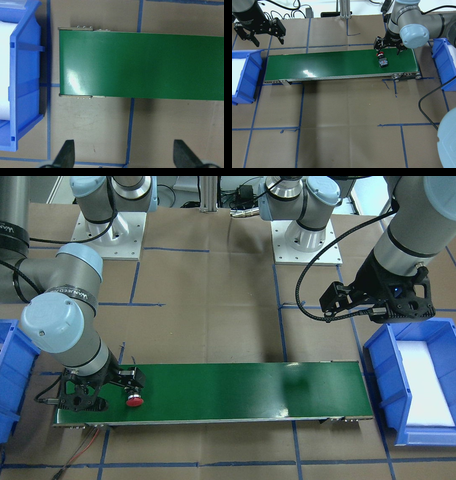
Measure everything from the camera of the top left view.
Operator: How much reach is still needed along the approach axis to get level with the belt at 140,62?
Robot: 22.8 cm.
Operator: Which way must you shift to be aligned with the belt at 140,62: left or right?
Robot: Right.
